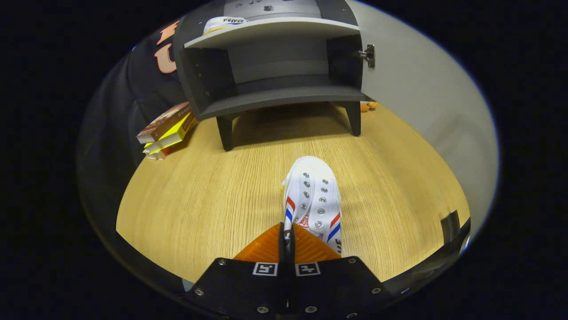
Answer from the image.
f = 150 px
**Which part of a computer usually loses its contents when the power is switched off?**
The RAM

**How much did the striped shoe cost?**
The photo can't tell me that.

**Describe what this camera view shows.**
A gripper is holding or touching a white shoe with red and blue stripes above a light wooden surface. Behind it stands a dark grey open-shelved unit on short legs, with something white resting on its upper shelf. Brown and yellow boxes or books are stacked off to the left.

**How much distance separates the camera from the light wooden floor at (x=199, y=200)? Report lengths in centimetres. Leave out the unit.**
23.2

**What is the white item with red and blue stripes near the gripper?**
A shoe

